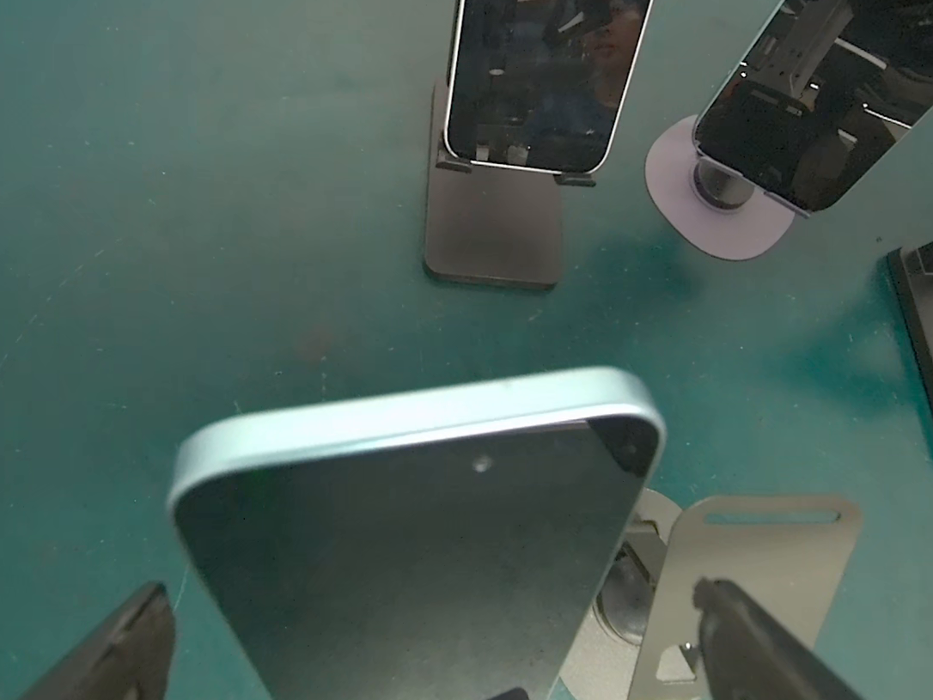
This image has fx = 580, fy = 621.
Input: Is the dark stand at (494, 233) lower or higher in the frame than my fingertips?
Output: higher
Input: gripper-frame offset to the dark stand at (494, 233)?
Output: right by 34 mm, down by 21 mm, forward by 215 mm
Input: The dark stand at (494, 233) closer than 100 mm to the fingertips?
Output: nope
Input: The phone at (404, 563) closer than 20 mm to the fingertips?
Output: yep
